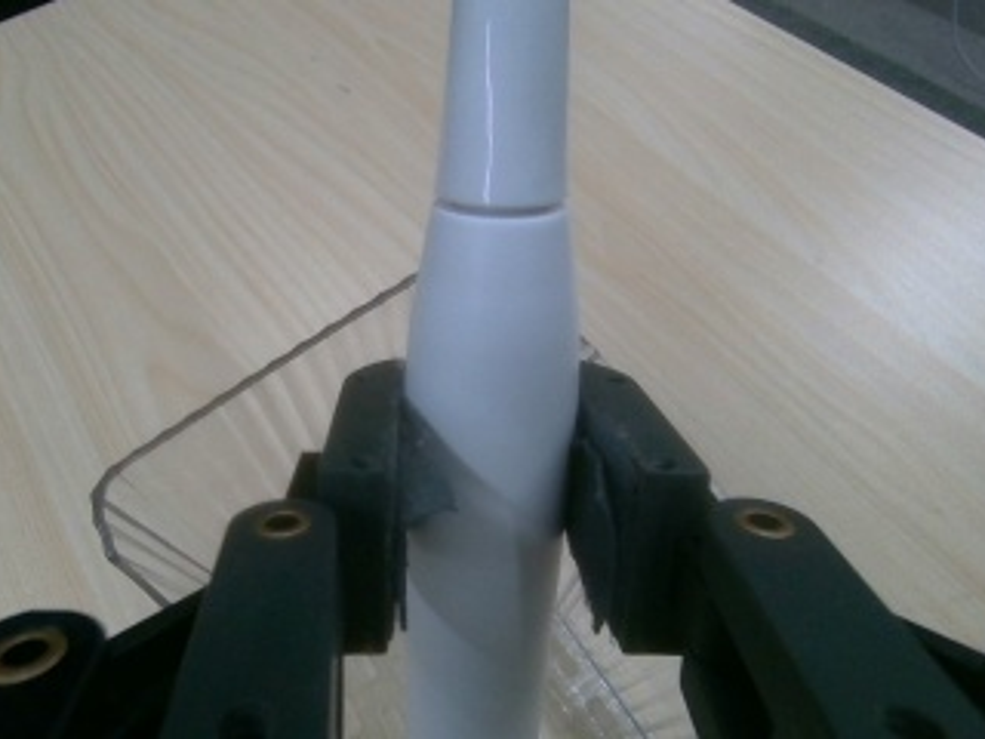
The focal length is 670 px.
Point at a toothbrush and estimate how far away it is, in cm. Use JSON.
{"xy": [490, 377], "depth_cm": 8.3}
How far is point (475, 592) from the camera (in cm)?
9.1
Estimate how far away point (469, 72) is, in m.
0.077
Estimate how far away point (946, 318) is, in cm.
25.2
